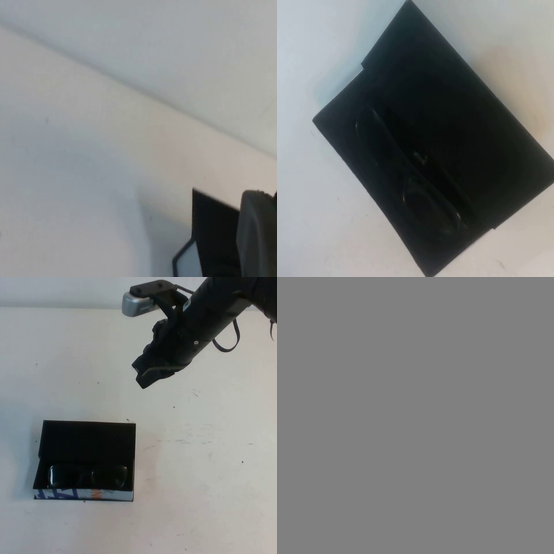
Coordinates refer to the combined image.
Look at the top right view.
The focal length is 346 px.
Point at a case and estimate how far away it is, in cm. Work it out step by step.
Pixel: (467, 133)
Opposite edges: (360, 72), (497, 226)
Size in the image = √((497 − 360)² + (226 − 72)²) = 206 px
True size ≈ 16.5 cm
Distance = focal length × true size ÷ size in the image = 346 × 16.5 ÷ 206 = 27.7 cm
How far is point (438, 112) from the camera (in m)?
0.27
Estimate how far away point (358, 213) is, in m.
0.32
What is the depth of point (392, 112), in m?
0.28
